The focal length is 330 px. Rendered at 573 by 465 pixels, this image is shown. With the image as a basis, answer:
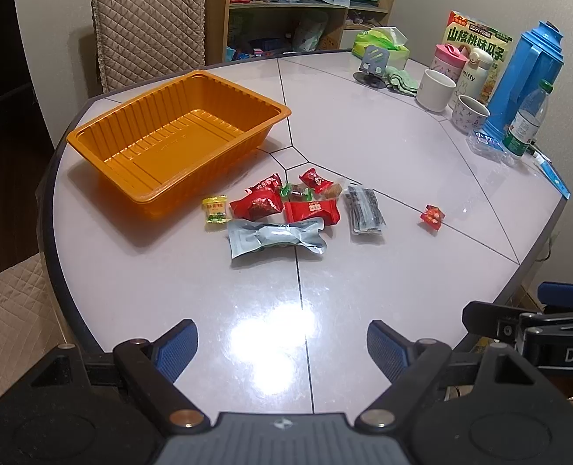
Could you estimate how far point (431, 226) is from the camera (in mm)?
462

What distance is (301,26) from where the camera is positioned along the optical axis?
140.0cm

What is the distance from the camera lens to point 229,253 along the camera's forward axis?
38.4 cm

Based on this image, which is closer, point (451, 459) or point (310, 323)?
point (451, 459)

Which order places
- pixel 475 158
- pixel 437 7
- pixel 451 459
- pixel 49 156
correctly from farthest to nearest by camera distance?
1. pixel 49 156
2. pixel 437 7
3. pixel 475 158
4. pixel 451 459

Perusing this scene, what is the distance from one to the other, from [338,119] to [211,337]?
18.50 inches

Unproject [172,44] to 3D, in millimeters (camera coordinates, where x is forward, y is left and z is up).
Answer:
(1067, 441, 738)

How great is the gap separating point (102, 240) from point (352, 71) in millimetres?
727

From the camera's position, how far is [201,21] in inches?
41.68

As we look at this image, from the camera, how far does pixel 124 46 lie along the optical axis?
959mm

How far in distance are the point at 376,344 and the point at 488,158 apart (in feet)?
2.29

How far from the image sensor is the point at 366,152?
0.55 metres

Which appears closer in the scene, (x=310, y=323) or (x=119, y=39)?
(x=310, y=323)

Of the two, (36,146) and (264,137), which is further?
(36,146)

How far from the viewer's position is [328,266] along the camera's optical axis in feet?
1.28

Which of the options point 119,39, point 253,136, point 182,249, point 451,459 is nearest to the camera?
point 451,459

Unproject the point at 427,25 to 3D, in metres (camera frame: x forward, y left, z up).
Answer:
(1.218, -0.667, 0.994)

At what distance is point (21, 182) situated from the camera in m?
1.29

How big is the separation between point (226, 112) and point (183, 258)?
289 mm

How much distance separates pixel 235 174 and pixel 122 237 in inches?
7.27

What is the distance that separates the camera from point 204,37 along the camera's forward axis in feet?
3.66

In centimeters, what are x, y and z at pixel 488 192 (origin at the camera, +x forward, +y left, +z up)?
(55.1, -39.6, 8.3)

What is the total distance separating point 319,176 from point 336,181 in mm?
40
